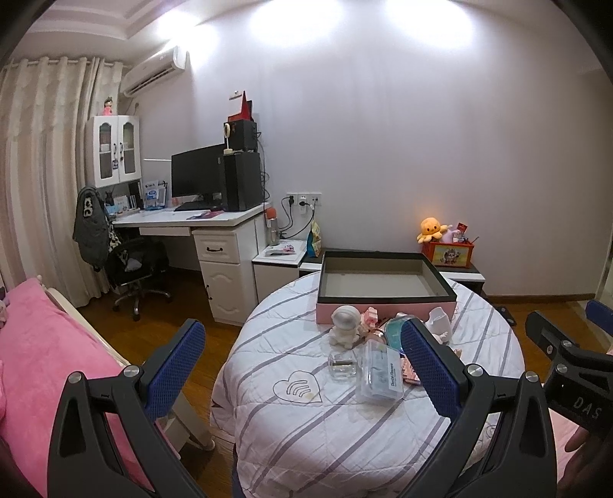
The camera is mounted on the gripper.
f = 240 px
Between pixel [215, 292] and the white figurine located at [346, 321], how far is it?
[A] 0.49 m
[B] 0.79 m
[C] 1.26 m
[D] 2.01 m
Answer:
C
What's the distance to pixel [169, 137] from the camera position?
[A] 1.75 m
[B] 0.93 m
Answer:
A
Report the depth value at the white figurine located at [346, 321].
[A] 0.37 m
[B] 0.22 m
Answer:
A
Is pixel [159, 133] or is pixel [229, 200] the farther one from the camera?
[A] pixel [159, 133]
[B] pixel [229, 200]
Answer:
A
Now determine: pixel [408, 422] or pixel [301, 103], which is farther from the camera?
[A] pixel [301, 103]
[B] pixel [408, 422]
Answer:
A
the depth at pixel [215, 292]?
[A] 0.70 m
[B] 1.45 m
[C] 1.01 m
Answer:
B
